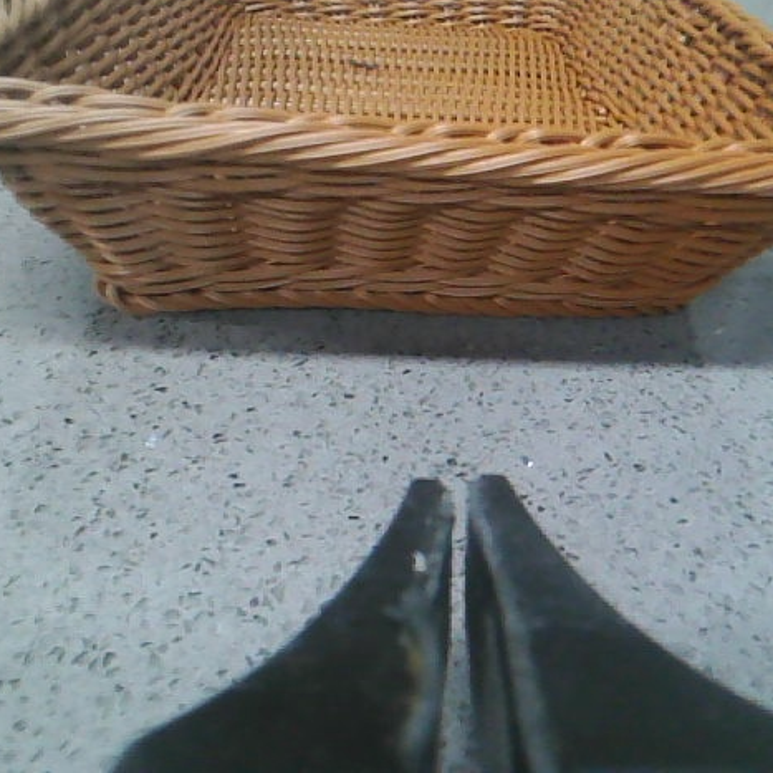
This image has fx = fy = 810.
- what's the in-plane offset to the brown basket @ (436, 144) from the tool tip's line
Answer in a sentence.
- Along its own axes, the gripper should go toward the brown basket @ (436, 144) by 0.3 centimetres left and 5.0 centimetres up.
- tcp to the brown basket @ (436, 144) along the approach axis, how far
Answer in a sentence.
- The along-axis distance from the fingertips to the brown basket @ (436, 144) works out to 7.9 centimetres.
